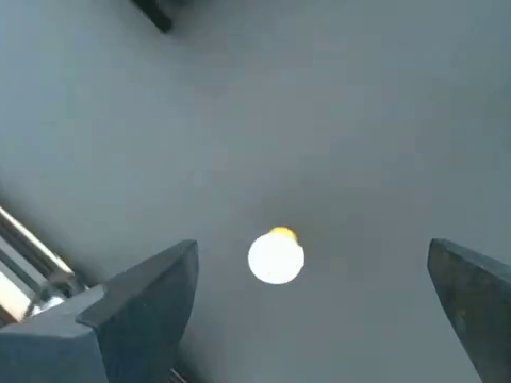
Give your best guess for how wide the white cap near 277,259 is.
It measures about 3.0 cm.
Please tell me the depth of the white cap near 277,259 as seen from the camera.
18.6 cm, roughly.
